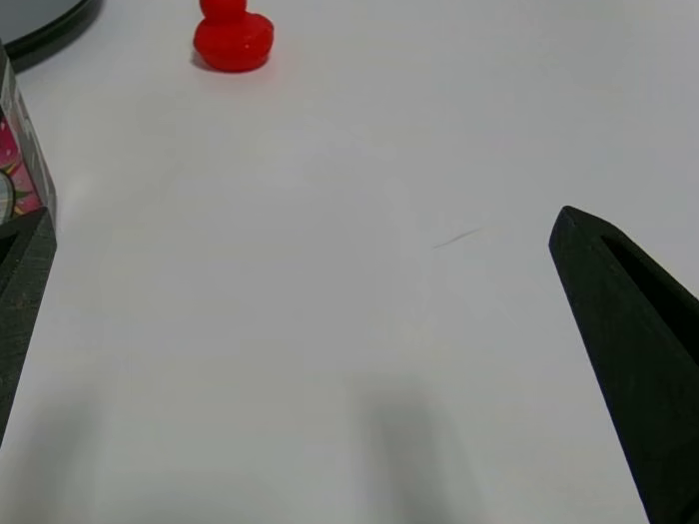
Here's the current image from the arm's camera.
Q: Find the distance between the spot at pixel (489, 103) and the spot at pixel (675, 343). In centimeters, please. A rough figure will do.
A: 28 cm
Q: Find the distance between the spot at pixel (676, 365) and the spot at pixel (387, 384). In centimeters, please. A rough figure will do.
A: 14 cm
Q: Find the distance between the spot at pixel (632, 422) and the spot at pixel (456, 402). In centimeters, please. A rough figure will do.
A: 12 cm
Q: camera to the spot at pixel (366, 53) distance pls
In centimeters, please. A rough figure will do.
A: 41 cm
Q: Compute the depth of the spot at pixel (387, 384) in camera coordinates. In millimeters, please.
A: 238 mm
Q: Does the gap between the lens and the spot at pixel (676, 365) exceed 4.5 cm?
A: yes
